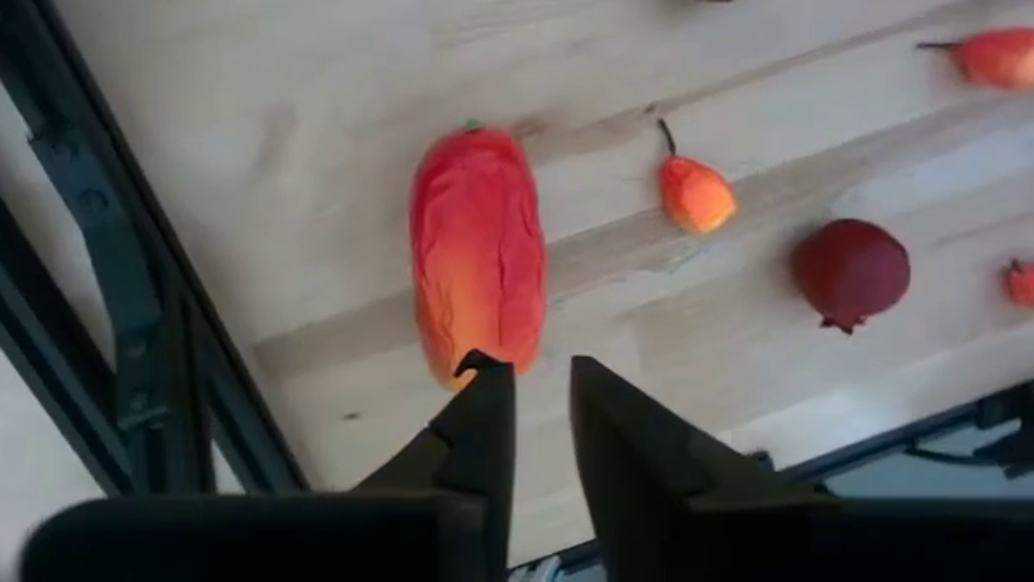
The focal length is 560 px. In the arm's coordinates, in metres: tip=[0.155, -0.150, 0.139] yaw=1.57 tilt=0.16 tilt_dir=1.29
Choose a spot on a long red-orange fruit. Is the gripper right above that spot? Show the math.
Long red-orange fruit: at (475, 250)
Spot straight below the gripper: (473, 221)
Offset right in the image ~ 0.001 m
Offset up in the image ~ -0.012 m
Image right, in the arm's axes = (cos(yaw), sin(yaw)) = (cos(1.57), sin(1.57)) = (0.001, 1.000)
Image up, in the arm's axes = (-sin(yaw), cos(yaw)) = (-1.000, 0.001)
Move = offset right * image right + offset up * image up = 0.001 * (0.001, 1.000) + (-0.012) * (-1.000, 0.001) = (0.012, 0.001) m
New position = tip + move = (0.155, -0.150) + (0.012, 0.001) = (0.167, -0.149) m
Distance to move = sqrt(0.012**2 + 0.001**2) = 0.012 m
Lined up (within 0.02 m)? 0.012 < 0.02, so yes
